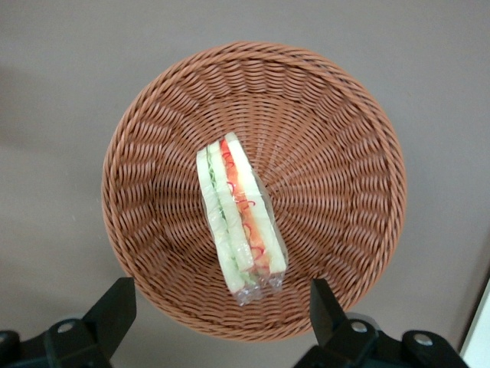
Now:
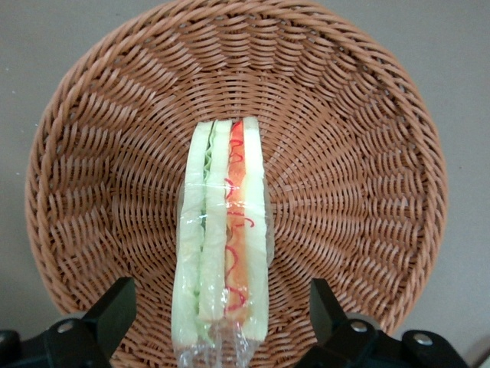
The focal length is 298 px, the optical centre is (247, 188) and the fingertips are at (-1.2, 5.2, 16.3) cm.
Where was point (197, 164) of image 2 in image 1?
[206, 181]
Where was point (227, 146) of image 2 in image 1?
[221, 160]
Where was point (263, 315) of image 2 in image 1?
[278, 255]
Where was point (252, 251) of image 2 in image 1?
[258, 219]
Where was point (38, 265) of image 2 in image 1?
[122, 265]
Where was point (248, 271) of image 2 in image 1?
[259, 232]
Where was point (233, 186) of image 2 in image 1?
[233, 184]
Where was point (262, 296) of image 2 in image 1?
[273, 244]
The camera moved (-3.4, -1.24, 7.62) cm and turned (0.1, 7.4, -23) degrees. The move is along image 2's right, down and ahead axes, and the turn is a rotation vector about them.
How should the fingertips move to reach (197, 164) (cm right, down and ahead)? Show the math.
Same point in image 1: (206, 181)
Lens distortion: small
Without the rotation = (206, 181) rotated by (-0.1, -7.4, 23) degrees = (173, 158)
Disparity in x = 173 - 197 = -24 px
Pixels from centre = 173 - 247 = -74 px
Depth = (focal length * move right - pixels from centre * move ahead) / disparity = (298 * (-3.4) - (-74) * 7.62) / (-24) = (-1013.2 - (-563.88)) / (-24) = -449.32 / (-24) = 18.7 cm
Right of the camera = (x - centre x) * depth / focal length = (197 - 247) * 18.7 / 298 = -3.1 cm
Down from the camera = (y - centre y) * depth / focal length = (164 - 188) * 18.7 / 298 = -1.5 cm
Offset = (right, down, depth) - fingertips = (-3.1, -1.5, 18.7) - (-1.2, 5.2, 16.3) = (-1.9, -6.7, 2.4) cm
Between the fingers? no
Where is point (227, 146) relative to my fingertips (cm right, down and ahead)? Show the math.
Same point in image 1: (221, 160)
Lens distortion: small
Without the rotation = (221, 160) rotated by (-0.1, -7.4, 23) degrees = (196, 144)
Disparity in x = 196 - 227 = -31 px
Pixels from centre = 196 - 247 = -51 px
Depth = (focal length * move right - pixels from centre * move ahead) / disparity = (298 * (-3.4) - (-51) * 7.62) / (-31) = (-1013.2 - (-388.62)) / (-31) = -624.58 / (-31) = 20.1 cm
Right of the camera = (x - centre x) * depth / focal length = (227 - 247) * 20.1 / 298 = -1.3 cm
Down from the camera = (y - centre y) * depth / focal length = (146 - 188) * 20.1 / 298 = -2.8 cm
Offset = (right, down, depth) - fingertips = (-1.3, -2.8, 20.1) - (-1.2, 5.2, 16.3) = (-0.1, -8.0, 3.8) cm
Between the fingers? no
